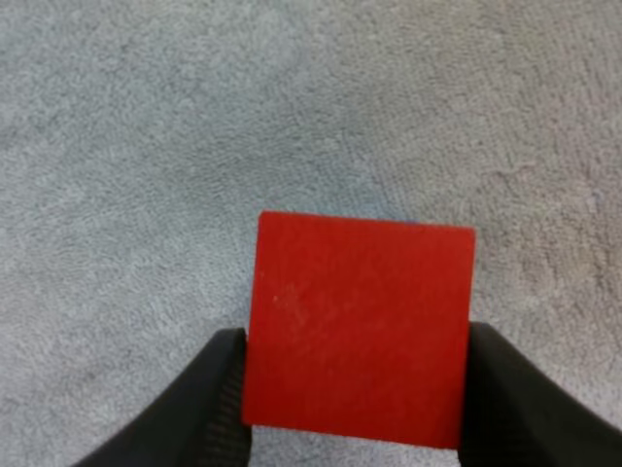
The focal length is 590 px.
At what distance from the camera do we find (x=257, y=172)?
0.19m

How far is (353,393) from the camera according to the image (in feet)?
0.37

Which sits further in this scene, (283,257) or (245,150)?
(245,150)

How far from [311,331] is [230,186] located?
9.1 cm

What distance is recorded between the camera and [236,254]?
194mm

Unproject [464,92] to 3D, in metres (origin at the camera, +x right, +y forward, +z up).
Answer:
(0.047, 0.191, 0.048)

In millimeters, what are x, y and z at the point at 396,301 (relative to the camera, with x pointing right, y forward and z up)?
(15, 114, -11)

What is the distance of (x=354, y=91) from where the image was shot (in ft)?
0.63

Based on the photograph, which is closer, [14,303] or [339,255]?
[339,255]

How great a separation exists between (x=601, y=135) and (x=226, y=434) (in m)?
0.15

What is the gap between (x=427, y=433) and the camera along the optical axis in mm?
111

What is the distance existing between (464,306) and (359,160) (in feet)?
0.30

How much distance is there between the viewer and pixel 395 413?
0.367ft

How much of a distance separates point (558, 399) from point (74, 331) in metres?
0.16

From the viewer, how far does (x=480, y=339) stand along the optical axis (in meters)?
0.11

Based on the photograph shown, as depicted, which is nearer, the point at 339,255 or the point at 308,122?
the point at 339,255

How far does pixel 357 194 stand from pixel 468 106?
0.04 metres

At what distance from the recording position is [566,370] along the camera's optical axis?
0.19 meters

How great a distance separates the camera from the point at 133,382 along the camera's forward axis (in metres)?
0.20

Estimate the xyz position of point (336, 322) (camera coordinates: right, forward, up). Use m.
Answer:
(0.004, 0.114, -0.015)

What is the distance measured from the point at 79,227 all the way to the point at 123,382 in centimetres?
5.3
